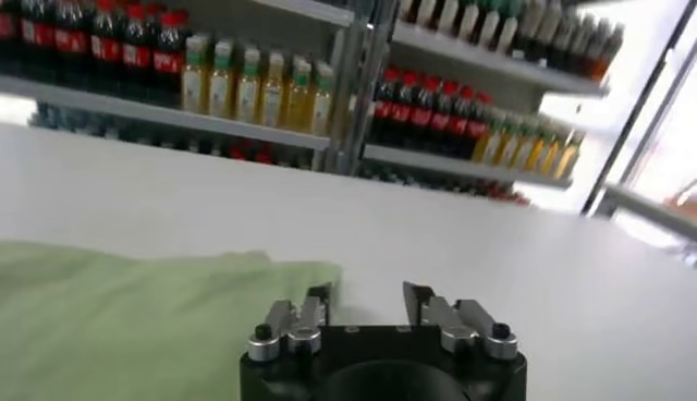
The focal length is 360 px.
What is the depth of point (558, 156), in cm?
134.9
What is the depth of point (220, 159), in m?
0.532
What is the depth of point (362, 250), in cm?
40.4
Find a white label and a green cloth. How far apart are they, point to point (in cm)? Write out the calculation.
White label: pixel (247, 86), depth ~ 101.2 cm
Green cloth: pixel (124, 329), depth ~ 23.1 cm
Gap in the image plane ~ 43.9 cm
Depth gap = 101.2 - 23.1 = 78.1 cm
Distance = sqrt(gap in the image plane**2 + depth gap**2) = sqrt(43.9**2 + 78.1**2) = 89.6 cm
